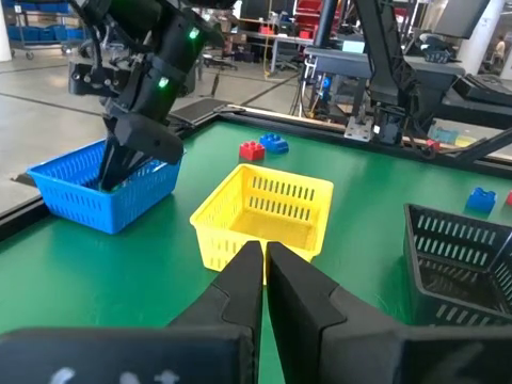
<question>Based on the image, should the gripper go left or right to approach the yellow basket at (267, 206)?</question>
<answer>right</answer>
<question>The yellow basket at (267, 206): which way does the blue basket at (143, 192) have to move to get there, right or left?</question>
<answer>right</answer>
